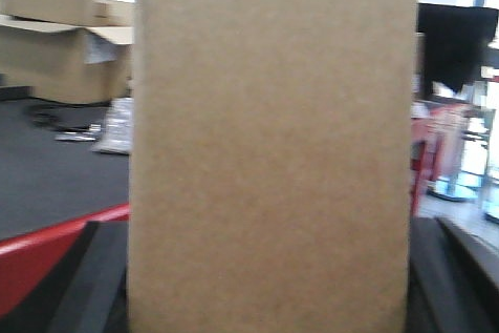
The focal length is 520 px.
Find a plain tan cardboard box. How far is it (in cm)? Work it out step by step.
Pixel: (276, 128)
Opposite edges: (135, 125), (409, 130)
Apparent size = √((409 - 135)² + (130 - 125)²) = 274 px
Physical size ≈ 4.9 cm
Depth = focal length · physical size / apparent size = 520 · 4.9 / 274 = 9.3 cm
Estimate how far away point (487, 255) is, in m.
0.092
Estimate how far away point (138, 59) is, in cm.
8.9
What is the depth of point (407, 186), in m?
0.094
